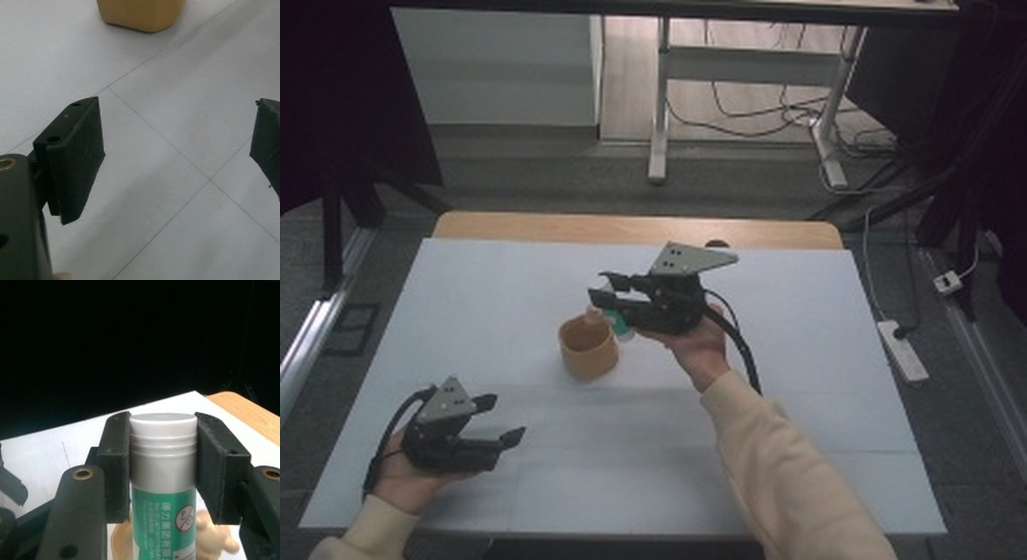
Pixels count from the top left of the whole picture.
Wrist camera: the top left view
Q1. Depth estimate for the cup located at (142, 13), please. I need it in inches. Return JSON.
A1. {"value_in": 7}

Q2. From where this photo was taken, how far away is the spot at pixel (176, 224)? I need it in inches. Return JSON.
A2. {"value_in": 5}

Q3. Estimate the distance that separates the cup located at (142, 13) and the spot at pixel (176, 224). I need it in inches. Return JSON.
A3. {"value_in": 6}

Q4. The spot at pixel (155, 188) nearer to the lens than the spot at pixel (77, 15)? Return JSON.
A4. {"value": true}

